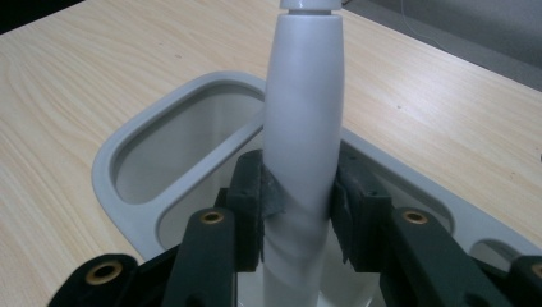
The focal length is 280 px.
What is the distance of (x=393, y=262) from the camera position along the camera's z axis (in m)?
0.069

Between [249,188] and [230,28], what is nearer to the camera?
[249,188]

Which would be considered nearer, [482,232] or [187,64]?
[482,232]

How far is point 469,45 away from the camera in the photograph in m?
1.341

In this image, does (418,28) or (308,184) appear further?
(418,28)

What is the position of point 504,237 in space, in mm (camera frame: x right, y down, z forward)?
(71, 25, 83)

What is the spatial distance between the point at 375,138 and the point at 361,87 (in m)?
0.064

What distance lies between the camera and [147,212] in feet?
0.284

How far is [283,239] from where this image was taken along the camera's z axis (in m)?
0.091

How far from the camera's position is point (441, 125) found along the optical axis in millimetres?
253

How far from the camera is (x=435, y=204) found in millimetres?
93

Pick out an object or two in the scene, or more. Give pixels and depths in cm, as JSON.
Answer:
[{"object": "holder", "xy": [122, 166], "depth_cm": 10.0}]

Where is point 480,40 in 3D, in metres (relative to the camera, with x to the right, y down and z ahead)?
(1.038, -0.560, 1.366)

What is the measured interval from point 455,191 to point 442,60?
164 millimetres

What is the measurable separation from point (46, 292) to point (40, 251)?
0.096ft

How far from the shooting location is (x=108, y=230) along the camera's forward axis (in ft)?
0.644

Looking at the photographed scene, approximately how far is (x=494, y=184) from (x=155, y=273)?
0.259 m

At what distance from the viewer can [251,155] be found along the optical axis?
0.093 m
